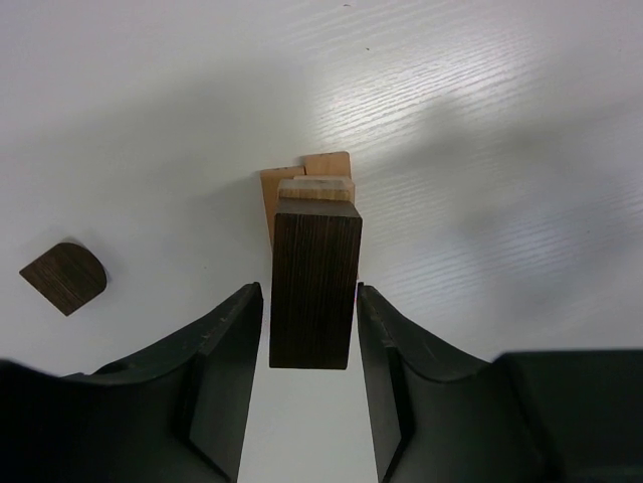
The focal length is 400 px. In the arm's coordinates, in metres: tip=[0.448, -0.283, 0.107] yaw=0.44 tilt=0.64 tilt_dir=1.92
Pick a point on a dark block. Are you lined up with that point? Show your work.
Dark block: pixel (313, 287)
Going straight down, the gripper lands at: (307, 291)
Gap right in the picture ≈ 0.003 m
Gap up in the picture ≈ 0.005 m
Picture right, in the arm's axes = (cos(yaw), sin(yaw)) = (cos(0.44), sin(0.44)) = (0.905, 0.426)
Picture up, in the arm's axes = (-sin(yaw), cos(yaw)) = (-0.426, 0.905)
Move = gap right * picture right + gap up * picture up = 0.003 * (0.905, 0.426) + 0.005 * (-0.426, 0.905) = (0.001, 0.006) m
Target = tip + move = (0.448, -0.283) + (0.001, 0.006) = (0.449, -0.277) m
Length of the move = sqrt(0.001^2 + 0.006^2) = 0.006 m
Lined up (within 0.02 m)? 0.006 < 0.02, so yes
